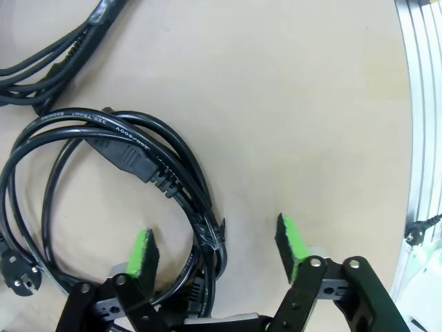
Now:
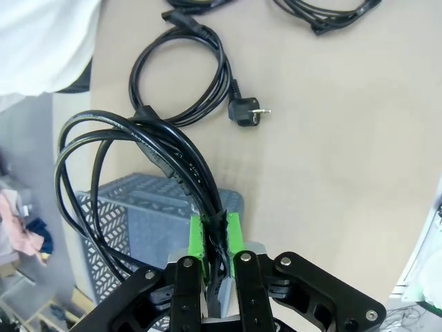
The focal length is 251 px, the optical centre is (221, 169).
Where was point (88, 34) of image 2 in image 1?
out of view
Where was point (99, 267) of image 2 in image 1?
out of view
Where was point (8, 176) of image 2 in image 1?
out of view
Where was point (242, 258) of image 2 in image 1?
on the gripper
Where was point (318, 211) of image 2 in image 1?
out of view
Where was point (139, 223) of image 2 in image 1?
out of view
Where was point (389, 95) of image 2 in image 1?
[242, 171]
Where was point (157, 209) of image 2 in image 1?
out of view
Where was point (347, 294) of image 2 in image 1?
on the gripper
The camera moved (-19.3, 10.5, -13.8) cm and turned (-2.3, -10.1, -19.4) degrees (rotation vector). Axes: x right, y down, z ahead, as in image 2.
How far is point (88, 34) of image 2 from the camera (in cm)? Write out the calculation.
Match in image 1: out of view, so can't triangulate
Depth by eye: about 33.9 cm
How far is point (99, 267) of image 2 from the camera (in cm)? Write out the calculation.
Match in image 1: out of view, so can't triangulate
Depth by eye: about 35.7 cm
